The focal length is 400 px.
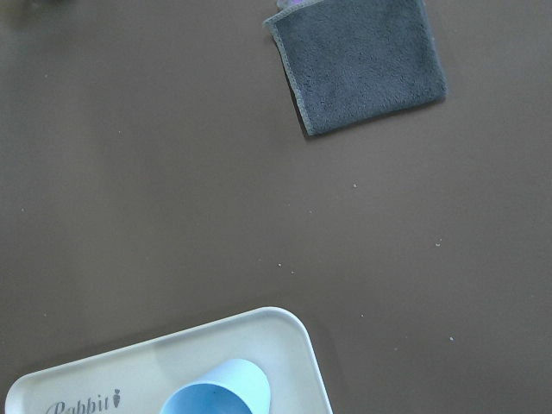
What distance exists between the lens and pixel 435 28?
343 mm

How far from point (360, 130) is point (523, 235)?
6.16 inches

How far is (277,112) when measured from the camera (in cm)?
36.4

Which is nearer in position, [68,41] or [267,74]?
[267,74]

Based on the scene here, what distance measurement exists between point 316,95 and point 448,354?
0.244 metres

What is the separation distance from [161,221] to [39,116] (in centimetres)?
17.5

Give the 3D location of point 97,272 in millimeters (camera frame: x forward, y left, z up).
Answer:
(388, 174, -66)

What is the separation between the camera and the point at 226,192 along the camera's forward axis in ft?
1.211

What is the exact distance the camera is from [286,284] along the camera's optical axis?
35.4 centimetres

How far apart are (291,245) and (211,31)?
0.217 metres

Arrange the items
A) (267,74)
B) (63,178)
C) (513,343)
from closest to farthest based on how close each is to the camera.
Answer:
(513,343), (267,74), (63,178)

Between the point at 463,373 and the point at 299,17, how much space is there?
0.332 metres

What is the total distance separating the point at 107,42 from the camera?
400 millimetres

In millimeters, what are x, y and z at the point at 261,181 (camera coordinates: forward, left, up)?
(363, 14, 22)

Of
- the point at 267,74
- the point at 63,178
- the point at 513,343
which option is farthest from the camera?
the point at 63,178

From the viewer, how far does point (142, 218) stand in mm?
383

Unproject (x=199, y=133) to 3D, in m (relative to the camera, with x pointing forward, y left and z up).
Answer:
(0.377, 0.073, 0.068)

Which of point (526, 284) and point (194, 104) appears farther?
point (194, 104)

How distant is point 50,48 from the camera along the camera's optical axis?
1.350 ft

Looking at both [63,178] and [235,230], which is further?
[63,178]

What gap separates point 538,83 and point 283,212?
0.237 m

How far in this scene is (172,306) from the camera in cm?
37.3

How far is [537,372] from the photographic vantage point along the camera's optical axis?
0.314 m
